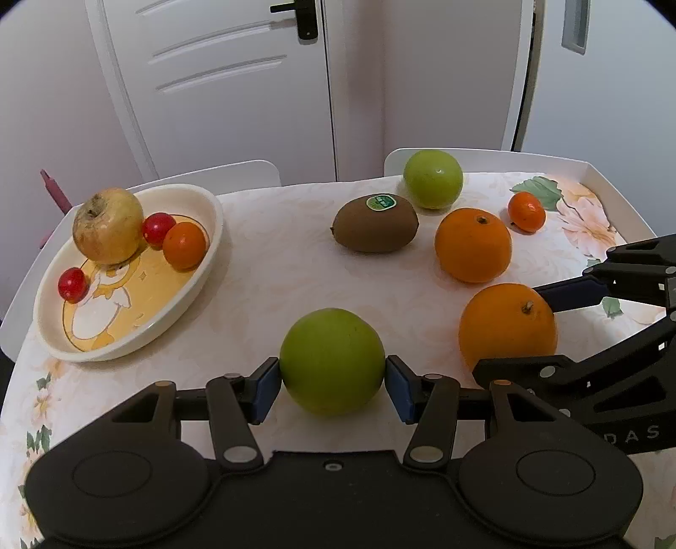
Of the floral cloth at [280, 267] and the green apple at [332, 357], which is a longer way from the camera?
The floral cloth.
Give the depth of the large pale apple at [106, 225] relative to the camera. Answer in centimeters.
20.9 cm.
Grasp planning: width of the green apple at [332, 357]? Answer in centimeters.
4.8 cm.
